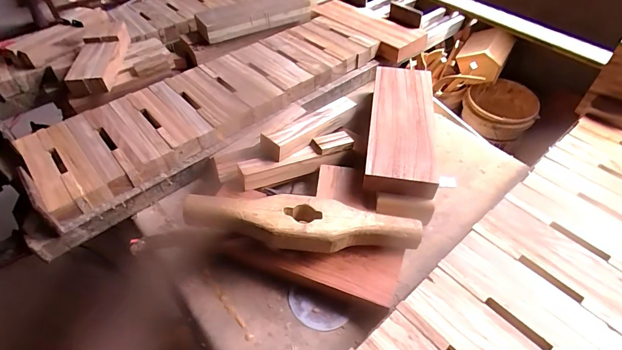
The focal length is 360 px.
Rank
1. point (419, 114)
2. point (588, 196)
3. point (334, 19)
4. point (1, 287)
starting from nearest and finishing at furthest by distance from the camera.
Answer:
point (588, 196) < point (419, 114) < point (334, 19) < point (1, 287)

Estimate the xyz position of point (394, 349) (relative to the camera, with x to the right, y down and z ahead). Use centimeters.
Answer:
(11.1, 23.3, 47.7)

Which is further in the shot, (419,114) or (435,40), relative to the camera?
(435,40)

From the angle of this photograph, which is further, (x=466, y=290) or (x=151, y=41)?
(x=151, y=41)

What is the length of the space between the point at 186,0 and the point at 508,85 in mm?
1381

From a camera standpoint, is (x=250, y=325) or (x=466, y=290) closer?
(x=466, y=290)

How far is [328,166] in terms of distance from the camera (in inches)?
30.26

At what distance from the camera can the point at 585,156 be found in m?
0.695

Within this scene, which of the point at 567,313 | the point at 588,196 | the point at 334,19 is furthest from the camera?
the point at 334,19

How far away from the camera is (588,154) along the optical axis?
0.700 m

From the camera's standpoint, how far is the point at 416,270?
0.650 m

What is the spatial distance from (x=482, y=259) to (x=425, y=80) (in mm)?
453

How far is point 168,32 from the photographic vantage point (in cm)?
108.7

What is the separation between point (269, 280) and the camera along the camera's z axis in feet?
2.089

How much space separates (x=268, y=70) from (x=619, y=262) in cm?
82.1

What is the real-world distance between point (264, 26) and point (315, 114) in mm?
507

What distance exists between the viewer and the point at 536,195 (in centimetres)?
64.2

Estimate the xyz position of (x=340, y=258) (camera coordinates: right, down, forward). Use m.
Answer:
(0.051, 0.143, 0.617)

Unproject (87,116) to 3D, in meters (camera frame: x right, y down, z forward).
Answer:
(-0.503, -0.132, 0.806)

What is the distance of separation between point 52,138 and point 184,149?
0.928ft

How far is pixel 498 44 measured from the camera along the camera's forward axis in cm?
151.0

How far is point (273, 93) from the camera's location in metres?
0.884

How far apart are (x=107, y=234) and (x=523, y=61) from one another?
201.5 centimetres
